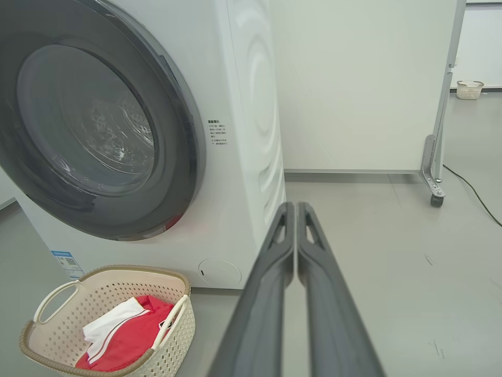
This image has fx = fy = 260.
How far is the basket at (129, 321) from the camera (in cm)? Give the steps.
Actual span ≈ 32.7 cm
Edge pixels: (29, 321), (194, 321)
Apparent span = 194 − 29 = 165 px
Distance from the camera = focal length × actual span ÷ apparent span = 260 × 32.7 ÷ 165 = 51.5 cm
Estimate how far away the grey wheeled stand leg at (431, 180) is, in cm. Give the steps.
Actual span ≈ 27.3 cm
Edge pixels: (425, 140), (436, 206)
Apparent span = √((436 − 425)² + (206 − 140)²) = 67 px
Distance from the camera = focal length × actual span ÷ apparent span = 260 × 27.3 ÷ 67 = 105.9 cm
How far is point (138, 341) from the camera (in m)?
0.519
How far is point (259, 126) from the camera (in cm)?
63.1
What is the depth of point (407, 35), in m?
0.845
